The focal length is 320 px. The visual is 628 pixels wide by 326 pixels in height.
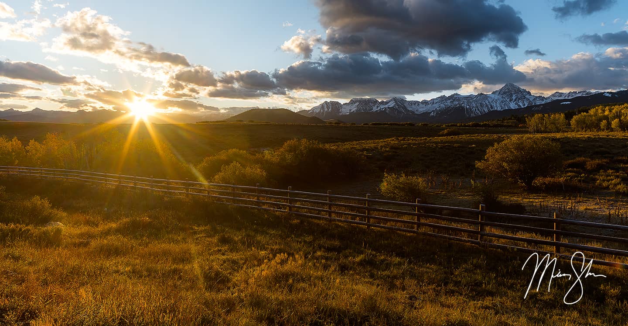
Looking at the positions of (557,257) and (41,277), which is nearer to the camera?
(41,277)

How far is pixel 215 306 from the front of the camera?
5.11 meters

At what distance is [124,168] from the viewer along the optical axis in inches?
1330

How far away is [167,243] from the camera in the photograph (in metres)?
9.75

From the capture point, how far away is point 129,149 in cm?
3612

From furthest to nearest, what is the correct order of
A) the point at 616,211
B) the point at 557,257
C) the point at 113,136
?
1. the point at 113,136
2. the point at 616,211
3. the point at 557,257

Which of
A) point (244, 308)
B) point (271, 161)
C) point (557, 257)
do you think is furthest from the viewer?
point (271, 161)

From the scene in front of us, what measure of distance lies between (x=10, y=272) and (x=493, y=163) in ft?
89.0

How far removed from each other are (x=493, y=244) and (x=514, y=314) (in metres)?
3.91

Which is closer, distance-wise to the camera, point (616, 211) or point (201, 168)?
point (616, 211)

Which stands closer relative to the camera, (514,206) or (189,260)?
(189,260)

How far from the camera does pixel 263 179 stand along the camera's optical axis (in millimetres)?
24516

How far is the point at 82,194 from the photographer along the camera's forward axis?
19.9 m

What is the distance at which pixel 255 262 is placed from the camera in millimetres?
8062

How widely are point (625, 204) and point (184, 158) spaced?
50464mm

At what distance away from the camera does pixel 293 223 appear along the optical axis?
40.2 feet

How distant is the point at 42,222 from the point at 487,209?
20.9 metres

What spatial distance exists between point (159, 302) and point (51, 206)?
15595mm

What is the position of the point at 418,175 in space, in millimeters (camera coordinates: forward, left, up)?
(29922, -9857, -1173)

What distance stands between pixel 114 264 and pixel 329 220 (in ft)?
23.6

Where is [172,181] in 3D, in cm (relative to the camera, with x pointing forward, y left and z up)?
(1828, 813, -104)

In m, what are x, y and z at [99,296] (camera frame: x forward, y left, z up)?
(5.04, 3.41, -2.13)

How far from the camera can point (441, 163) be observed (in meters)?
35.5
